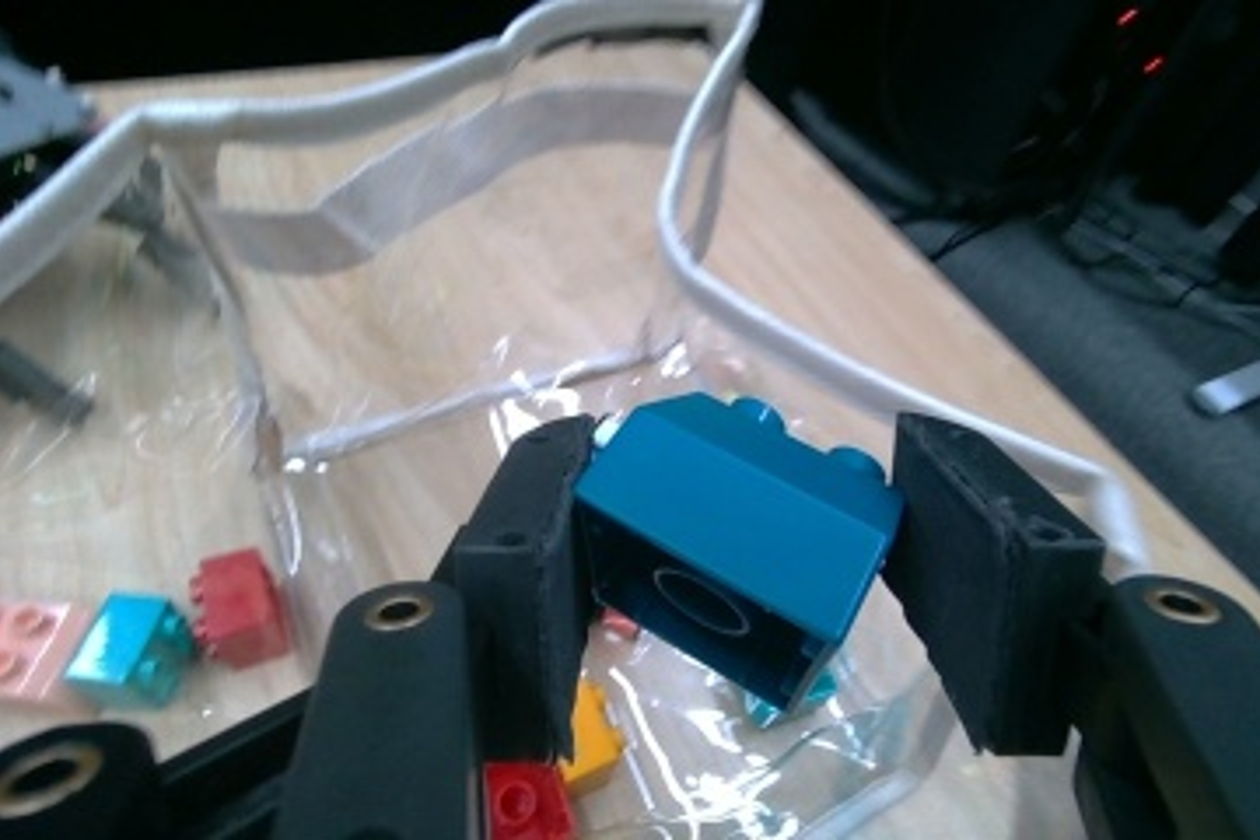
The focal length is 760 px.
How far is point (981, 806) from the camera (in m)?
0.301
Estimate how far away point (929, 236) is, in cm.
170.8
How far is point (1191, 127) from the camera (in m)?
1.834
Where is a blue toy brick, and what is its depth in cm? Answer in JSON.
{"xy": [134, 656], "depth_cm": 24.7}
